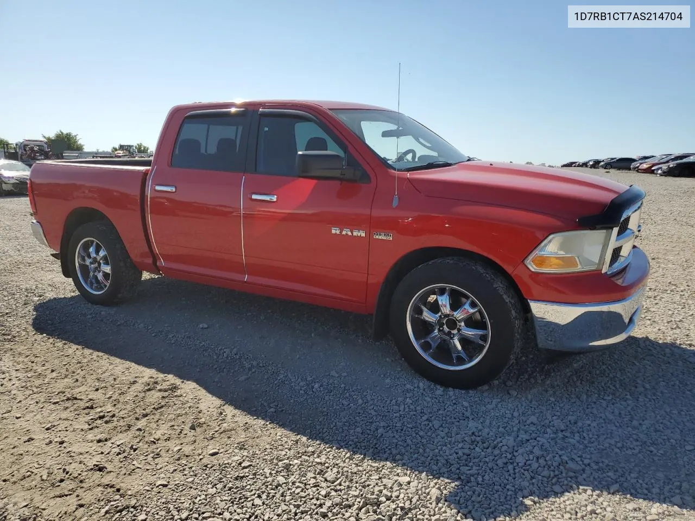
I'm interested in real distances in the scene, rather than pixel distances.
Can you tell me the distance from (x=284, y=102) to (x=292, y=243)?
3.89 feet

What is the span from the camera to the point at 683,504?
2410 millimetres

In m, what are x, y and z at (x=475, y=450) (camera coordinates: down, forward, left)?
(1.05, 2.87, -0.71)

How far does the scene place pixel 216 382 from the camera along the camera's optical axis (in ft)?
12.1

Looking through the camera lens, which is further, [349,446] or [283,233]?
[283,233]

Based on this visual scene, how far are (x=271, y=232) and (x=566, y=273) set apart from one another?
2.16m

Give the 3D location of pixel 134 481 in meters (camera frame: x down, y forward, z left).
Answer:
(1.12, 2.62, 1.07)

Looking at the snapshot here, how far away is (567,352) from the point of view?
128 inches

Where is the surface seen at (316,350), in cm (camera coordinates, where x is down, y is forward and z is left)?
(72, 419, 25)

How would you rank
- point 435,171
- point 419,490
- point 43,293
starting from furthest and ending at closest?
point 43,293
point 435,171
point 419,490

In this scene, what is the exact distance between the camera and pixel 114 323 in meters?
4.87

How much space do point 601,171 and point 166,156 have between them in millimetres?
41325

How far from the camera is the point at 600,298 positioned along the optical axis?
311cm

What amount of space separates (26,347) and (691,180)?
30.1m

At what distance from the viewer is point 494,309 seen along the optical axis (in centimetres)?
326

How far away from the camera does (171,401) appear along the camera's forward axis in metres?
3.42

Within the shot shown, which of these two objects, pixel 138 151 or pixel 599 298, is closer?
pixel 599 298

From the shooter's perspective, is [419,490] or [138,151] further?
[138,151]

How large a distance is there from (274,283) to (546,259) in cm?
211

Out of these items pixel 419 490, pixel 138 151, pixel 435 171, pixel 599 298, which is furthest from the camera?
pixel 138 151

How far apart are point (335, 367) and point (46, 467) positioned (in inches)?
75.3

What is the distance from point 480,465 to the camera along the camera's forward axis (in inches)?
108

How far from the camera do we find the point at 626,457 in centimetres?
278
